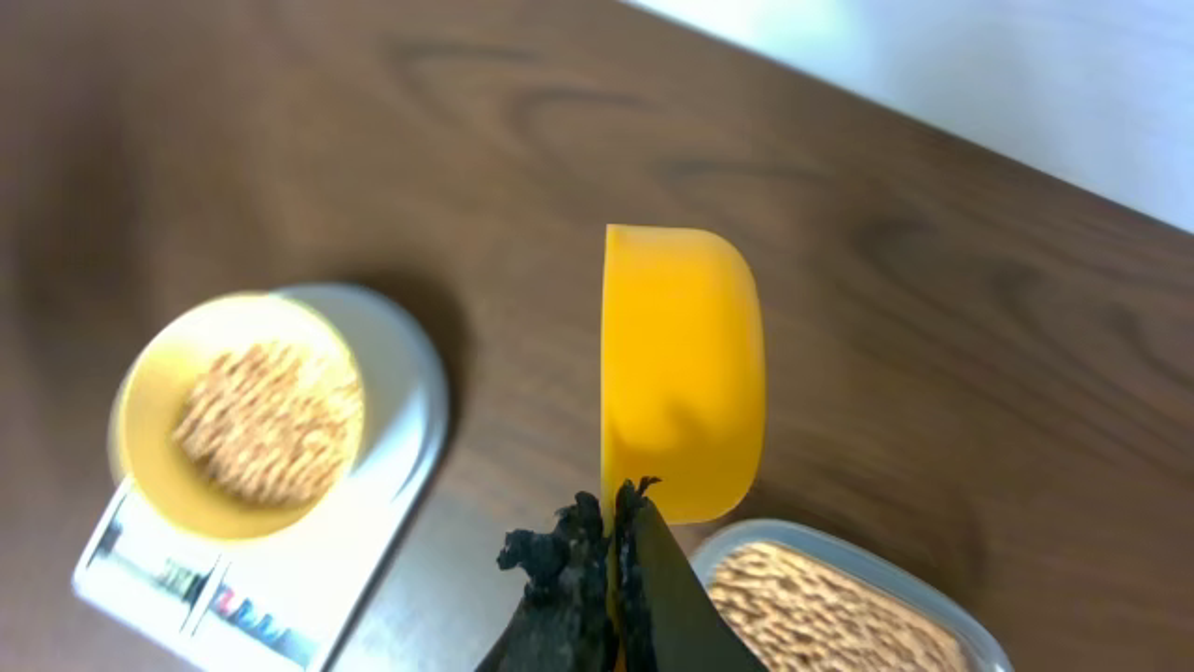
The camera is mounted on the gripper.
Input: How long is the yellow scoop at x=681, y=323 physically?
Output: roughly 0.060 m
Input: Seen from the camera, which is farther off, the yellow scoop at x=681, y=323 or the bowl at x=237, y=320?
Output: the bowl
